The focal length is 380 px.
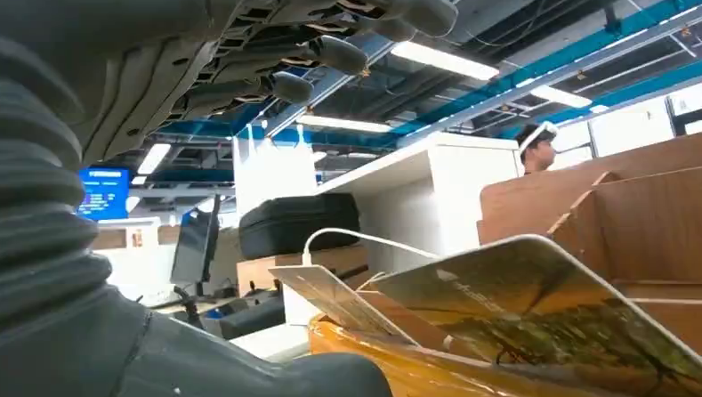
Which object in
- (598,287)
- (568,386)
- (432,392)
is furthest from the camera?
(432,392)

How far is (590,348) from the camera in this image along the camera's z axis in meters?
0.072

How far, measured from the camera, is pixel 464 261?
0.216ft

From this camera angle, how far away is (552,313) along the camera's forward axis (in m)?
0.068

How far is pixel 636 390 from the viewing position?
73mm

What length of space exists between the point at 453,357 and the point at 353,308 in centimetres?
4.0

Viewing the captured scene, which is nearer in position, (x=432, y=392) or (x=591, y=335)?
(x=591, y=335)

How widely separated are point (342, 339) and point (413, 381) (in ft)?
0.172

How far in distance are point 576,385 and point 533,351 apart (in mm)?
11

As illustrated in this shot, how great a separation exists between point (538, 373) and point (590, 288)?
0.148 feet

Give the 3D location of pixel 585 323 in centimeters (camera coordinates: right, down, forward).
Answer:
(4.1, 2.2, 6.5)

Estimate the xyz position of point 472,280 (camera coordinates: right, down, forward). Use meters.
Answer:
(0.023, 0.015, 0.071)

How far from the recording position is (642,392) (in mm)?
72

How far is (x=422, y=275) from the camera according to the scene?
7.8cm

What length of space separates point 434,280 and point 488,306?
1.2 centimetres

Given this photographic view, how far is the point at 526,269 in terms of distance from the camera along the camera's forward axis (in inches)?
2.35

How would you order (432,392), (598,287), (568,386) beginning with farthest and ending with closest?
(432,392)
(568,386)
(598,287)

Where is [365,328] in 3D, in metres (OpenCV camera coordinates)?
(0.006, 0.054, 0.156)

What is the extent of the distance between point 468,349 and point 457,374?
0.010 meters

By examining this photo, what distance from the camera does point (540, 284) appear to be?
61mm

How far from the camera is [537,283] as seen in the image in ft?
0.203
